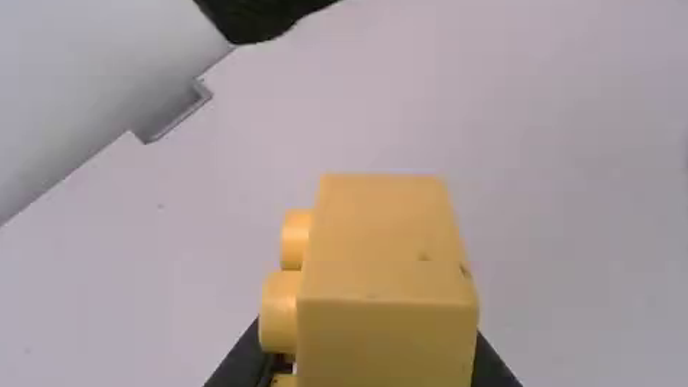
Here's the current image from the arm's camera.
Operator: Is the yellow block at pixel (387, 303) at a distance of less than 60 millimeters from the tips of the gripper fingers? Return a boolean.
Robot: True
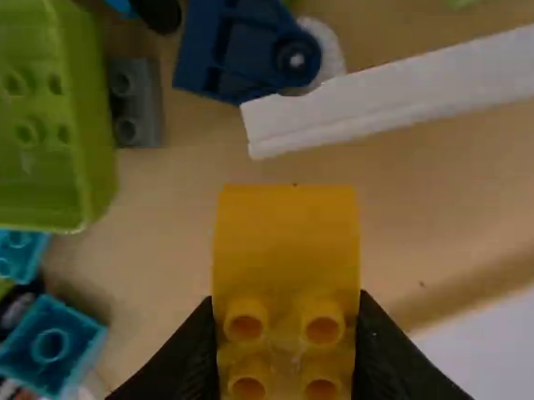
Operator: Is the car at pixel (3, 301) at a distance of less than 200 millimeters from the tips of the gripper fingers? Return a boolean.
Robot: True
